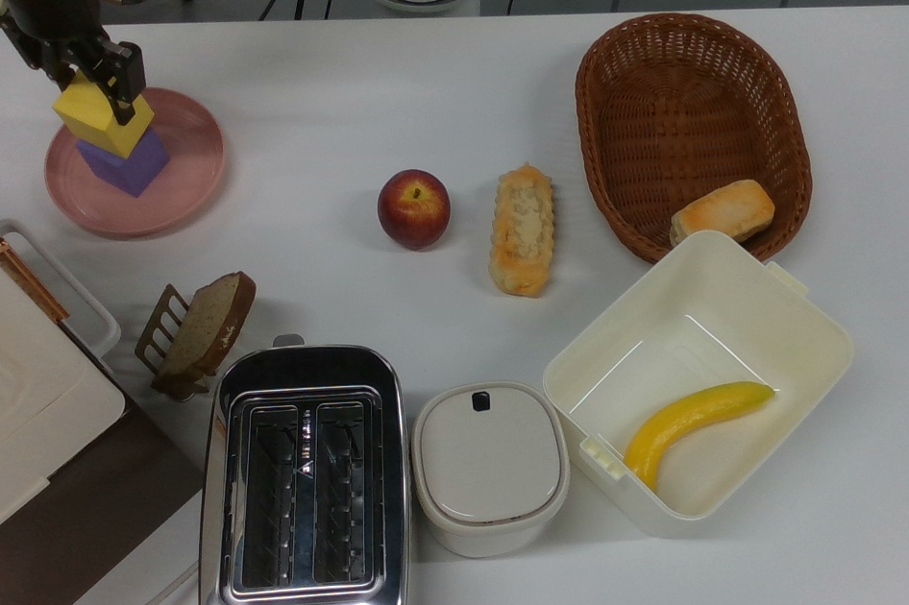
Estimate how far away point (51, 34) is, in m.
0.76
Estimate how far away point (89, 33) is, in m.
0.78
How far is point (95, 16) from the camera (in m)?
0.78
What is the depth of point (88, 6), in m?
0.77
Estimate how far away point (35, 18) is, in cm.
74.6
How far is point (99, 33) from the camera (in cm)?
79.3
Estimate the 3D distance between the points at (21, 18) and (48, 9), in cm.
3.2
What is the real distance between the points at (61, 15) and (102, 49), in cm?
5.1
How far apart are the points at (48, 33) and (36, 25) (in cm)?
1.1
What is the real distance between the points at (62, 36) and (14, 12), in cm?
4.0
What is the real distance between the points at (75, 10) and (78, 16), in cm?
0.7
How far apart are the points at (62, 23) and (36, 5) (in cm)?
2.6
